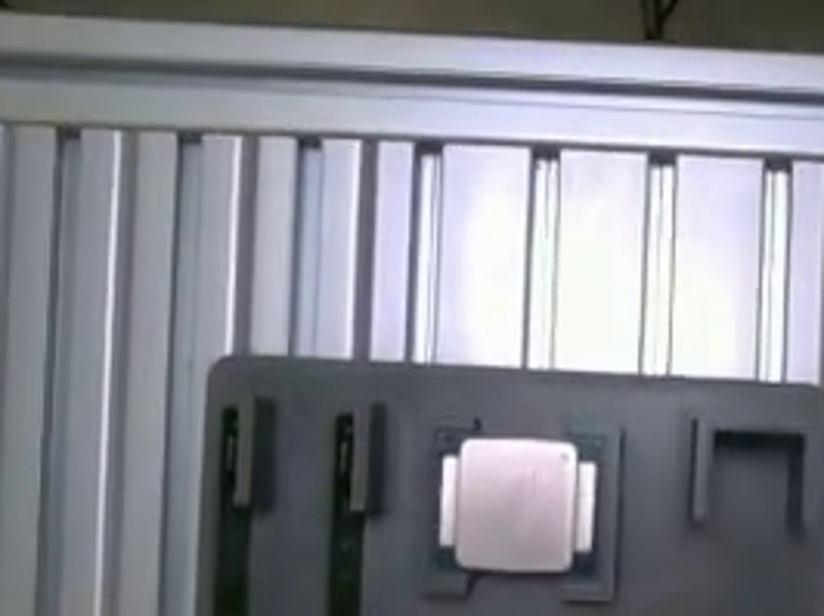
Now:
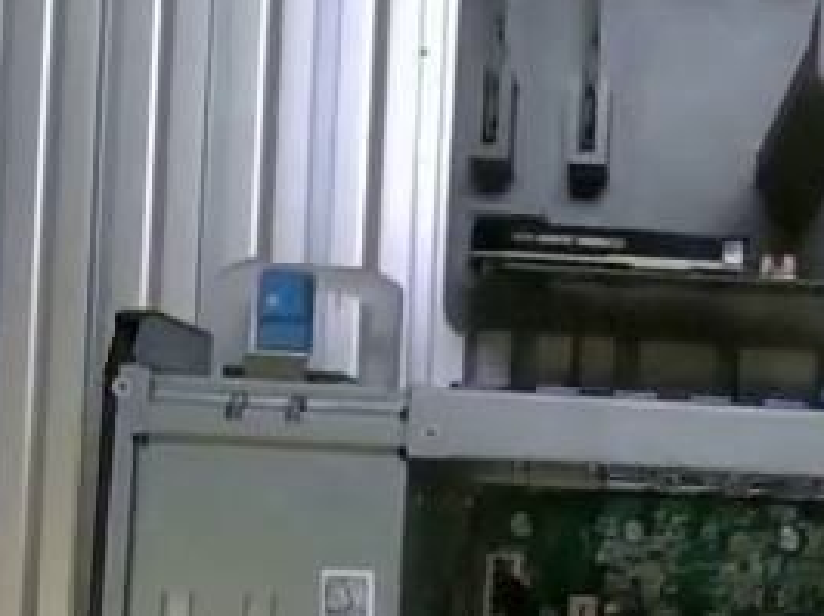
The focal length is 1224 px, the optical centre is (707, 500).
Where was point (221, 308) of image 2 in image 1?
out of view
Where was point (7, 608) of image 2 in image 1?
out of view
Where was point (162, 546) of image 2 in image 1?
out of view
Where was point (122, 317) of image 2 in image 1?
out of view
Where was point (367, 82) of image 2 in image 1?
out of view
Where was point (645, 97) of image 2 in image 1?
out of view
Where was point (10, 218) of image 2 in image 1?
out of view
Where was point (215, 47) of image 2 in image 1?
out of view
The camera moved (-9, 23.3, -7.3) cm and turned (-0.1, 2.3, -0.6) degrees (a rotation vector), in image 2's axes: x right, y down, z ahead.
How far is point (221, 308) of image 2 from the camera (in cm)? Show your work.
Match in image 1: out of view, so can't triangulate
Depth by eye ≈ 32.3 cm
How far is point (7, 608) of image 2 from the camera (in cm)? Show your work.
Match in image 1: out of view, so can't triangulate
Depth by eye ≈ 45.2 cm
